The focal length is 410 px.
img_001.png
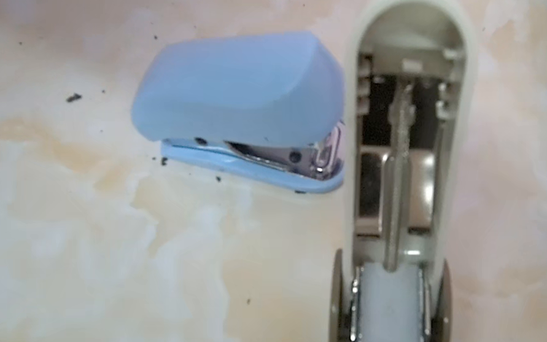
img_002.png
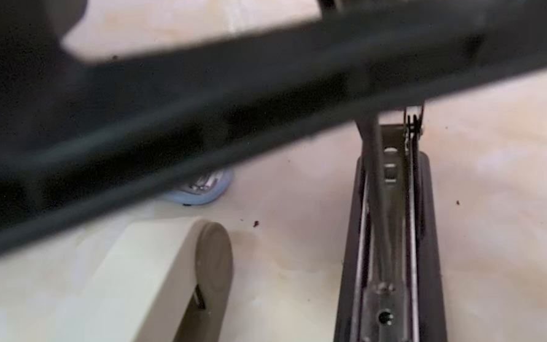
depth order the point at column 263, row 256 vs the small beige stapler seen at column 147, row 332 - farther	point at column 263, row 256
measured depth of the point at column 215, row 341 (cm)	14.2
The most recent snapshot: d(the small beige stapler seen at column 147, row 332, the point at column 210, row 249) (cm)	3.8
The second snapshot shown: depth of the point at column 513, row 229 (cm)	14.2
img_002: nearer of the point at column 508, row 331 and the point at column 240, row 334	point at column 508, row 331
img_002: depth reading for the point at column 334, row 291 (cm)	14.5
